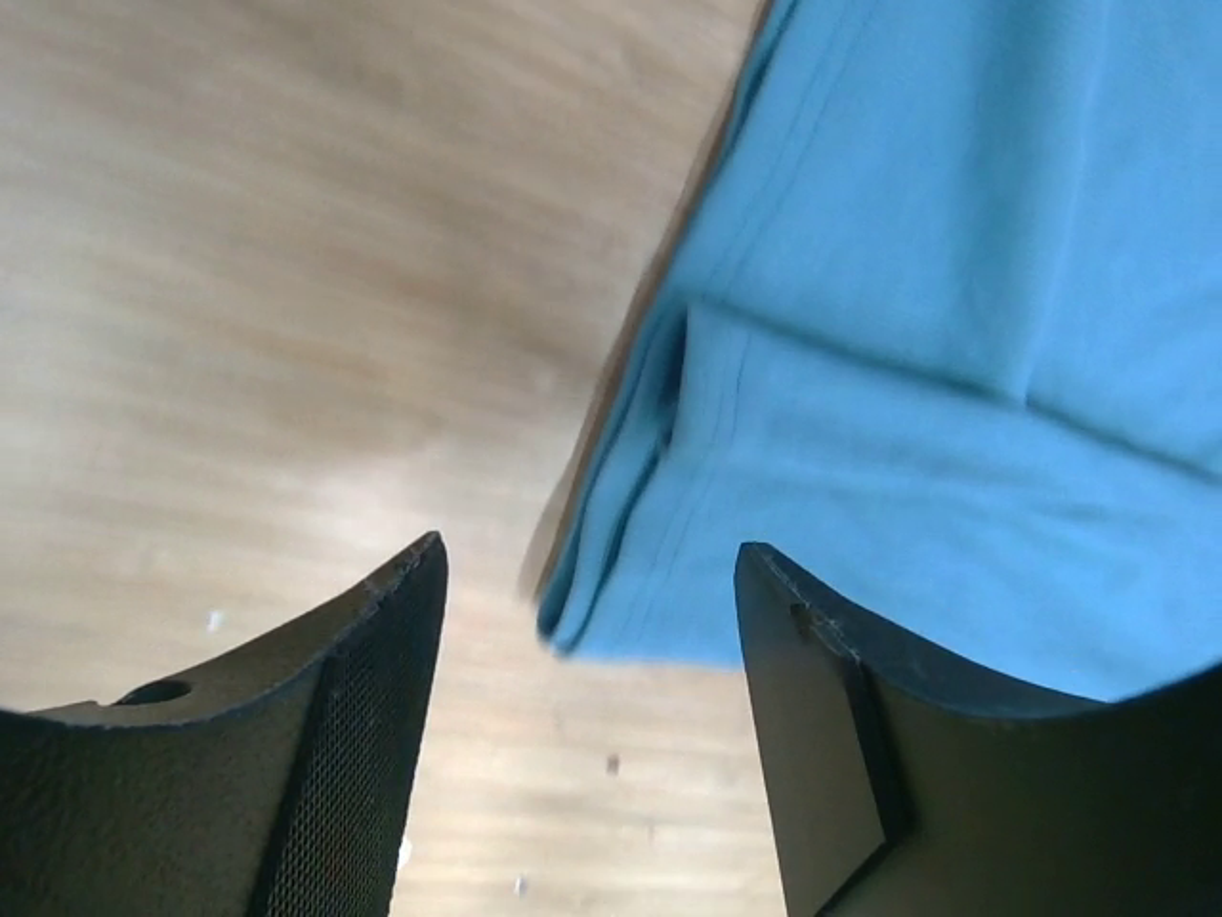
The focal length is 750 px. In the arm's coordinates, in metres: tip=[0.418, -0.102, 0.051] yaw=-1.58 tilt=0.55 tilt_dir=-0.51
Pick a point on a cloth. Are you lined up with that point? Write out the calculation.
Cloth: pixel (927, 352)
Going straight down, the gripper lands at: (551, 475)
Offset right in the picture: about 0.103 m
Offset up in the picture: about 0.025 m
Picture right, in the arm's axes = (cos(yaw), sin(yaw)) = (cos(-1.58), sin(-1.58)) = (-0.009, -1.000)
Picture up, in the arm's axes = (-sin(yaw), cos(yaw)) = (1.000, -0.009)
Move = offset right * picture right + offset up * picture up = 0.103 * (-0.009, -1.000) + 0.025 * (1.000, -0.009) = (0.024, -0.103) m
Target = tip + move = (0.418, -0.102) + (0.024, -0.103) = (0.442, -0.205) m
Length of the move = sqrt(0.024^2 + (-0.103)^2) = 0.106 m
Lined up (within 0.02 m)? 0.106 >= 0.02, so no
